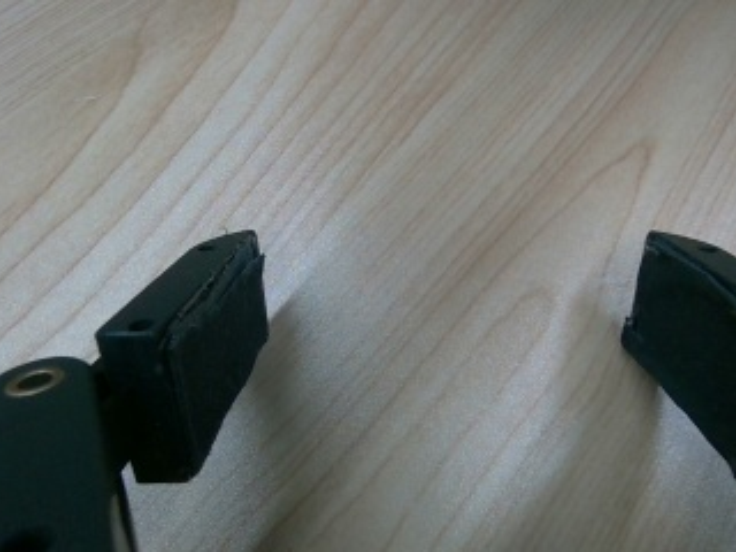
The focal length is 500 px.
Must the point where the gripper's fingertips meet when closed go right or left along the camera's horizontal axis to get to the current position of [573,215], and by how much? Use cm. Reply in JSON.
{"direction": "right", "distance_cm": 2.7}

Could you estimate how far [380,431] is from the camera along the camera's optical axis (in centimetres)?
9.5

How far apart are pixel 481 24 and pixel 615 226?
0.232ft

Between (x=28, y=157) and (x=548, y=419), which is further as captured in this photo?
(x=28, y=157)

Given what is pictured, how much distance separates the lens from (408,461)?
0.303 feet

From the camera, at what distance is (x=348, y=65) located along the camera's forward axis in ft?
0.442

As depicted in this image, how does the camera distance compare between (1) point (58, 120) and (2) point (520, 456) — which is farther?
(1) point (58, 120)

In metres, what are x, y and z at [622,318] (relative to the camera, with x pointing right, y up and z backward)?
(0.053, -0.009, -0.100)

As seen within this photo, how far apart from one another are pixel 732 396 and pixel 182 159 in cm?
12.2

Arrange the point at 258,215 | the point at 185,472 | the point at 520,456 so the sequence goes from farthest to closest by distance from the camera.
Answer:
the point at 258,215, the point at 520,456, the point at 185,472

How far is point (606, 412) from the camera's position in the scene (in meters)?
0.092

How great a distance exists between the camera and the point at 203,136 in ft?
0.420

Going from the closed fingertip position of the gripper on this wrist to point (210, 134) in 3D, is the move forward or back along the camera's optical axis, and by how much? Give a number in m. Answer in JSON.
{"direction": "forward", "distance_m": 0.018}

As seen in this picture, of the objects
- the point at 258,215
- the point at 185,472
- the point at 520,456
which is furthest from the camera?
the point at 258,215

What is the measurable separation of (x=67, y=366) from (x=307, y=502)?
1.84 inches

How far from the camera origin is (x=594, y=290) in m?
0.103

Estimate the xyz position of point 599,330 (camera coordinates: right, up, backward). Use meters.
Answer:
(0.048, -0.011, -0.099)

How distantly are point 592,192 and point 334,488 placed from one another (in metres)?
0.086

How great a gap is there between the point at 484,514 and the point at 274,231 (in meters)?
0.073

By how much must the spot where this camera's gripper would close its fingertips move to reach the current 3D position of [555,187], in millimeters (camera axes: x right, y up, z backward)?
(24, 23, -4)

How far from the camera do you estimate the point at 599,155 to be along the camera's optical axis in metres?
0.117

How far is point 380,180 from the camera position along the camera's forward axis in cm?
11.9

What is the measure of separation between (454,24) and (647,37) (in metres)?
0.054

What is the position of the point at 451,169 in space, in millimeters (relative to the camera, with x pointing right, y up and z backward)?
(20, 26, -119)

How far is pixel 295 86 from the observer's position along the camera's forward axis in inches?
5.24

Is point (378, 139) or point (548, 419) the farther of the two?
point (378, 139)

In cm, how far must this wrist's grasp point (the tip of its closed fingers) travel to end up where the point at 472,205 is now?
1.9
